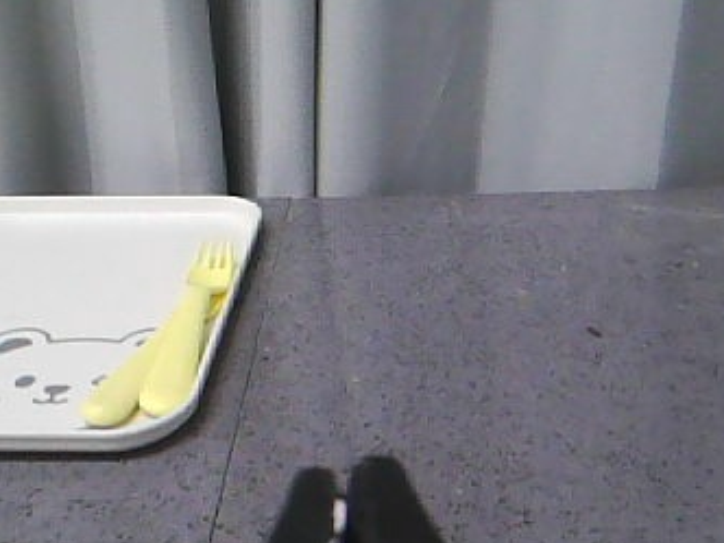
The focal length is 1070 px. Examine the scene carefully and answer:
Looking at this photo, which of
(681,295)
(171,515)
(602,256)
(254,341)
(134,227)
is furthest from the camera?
(134,227)

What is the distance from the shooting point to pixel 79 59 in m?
0.707

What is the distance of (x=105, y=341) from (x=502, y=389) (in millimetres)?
200

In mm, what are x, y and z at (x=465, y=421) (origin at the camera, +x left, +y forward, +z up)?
(-45, 472, -66)

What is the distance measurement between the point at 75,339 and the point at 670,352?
294mm

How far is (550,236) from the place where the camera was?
65.4 cm

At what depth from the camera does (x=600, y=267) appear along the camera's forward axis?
611 mm

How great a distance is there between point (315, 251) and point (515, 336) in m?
0.151

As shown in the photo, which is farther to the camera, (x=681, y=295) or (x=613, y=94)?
(x=613, y=94)

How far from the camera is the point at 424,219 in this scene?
26.92 inches

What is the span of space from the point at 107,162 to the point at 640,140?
35.8cm

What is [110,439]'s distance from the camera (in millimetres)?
445

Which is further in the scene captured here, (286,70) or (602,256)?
(286,70)

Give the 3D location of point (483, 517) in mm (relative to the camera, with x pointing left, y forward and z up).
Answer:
(-46, 414, -94)

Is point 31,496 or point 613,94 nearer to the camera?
point 31,496

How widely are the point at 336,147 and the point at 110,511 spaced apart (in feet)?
1.141

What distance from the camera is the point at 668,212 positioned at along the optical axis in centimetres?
68.0

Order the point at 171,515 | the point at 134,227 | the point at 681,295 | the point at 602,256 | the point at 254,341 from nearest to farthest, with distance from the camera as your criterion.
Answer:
the point at 171,515 → the point at 254,341 → the point at 681,295 → the point at 602,256 → the point at 134,227

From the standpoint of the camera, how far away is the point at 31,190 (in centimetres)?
74.5

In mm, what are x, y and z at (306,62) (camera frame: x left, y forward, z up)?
(36, 689, 135)

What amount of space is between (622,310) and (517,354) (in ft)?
0.244

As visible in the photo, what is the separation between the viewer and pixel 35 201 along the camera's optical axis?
0.689m

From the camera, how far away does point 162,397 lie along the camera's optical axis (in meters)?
0.475
